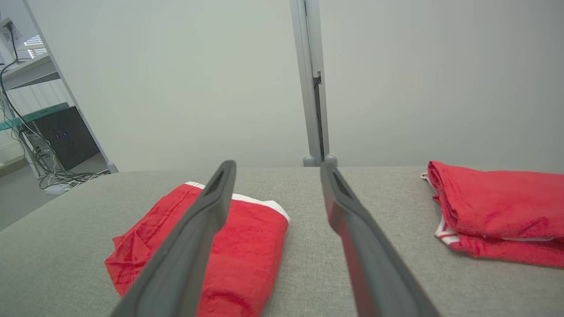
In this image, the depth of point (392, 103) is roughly 58 centimetres.
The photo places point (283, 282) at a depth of 21 centimetres.
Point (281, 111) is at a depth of 68 centimetres.
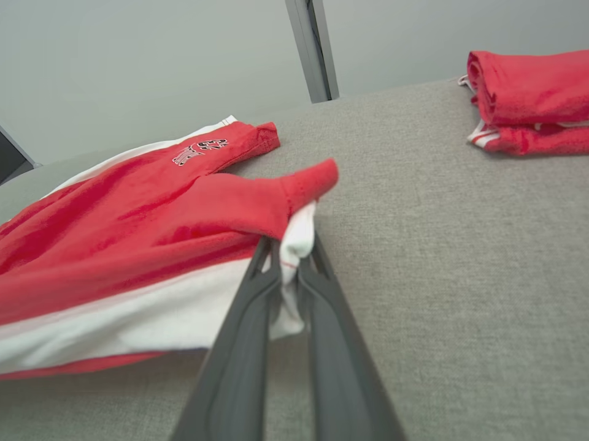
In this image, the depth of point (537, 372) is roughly 12 centimetres.
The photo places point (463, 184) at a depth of 20 centimetres.
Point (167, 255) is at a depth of 12 centimetres.
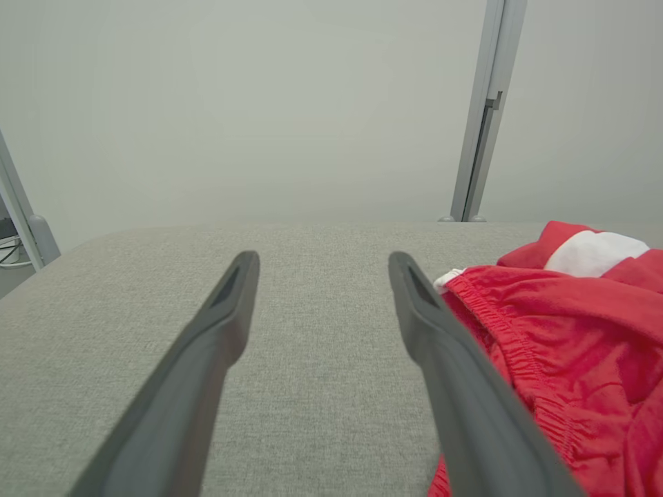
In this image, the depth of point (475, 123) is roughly 67 centimetres.
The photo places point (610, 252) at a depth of 25 centimetres.
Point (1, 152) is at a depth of 75 centimetres.
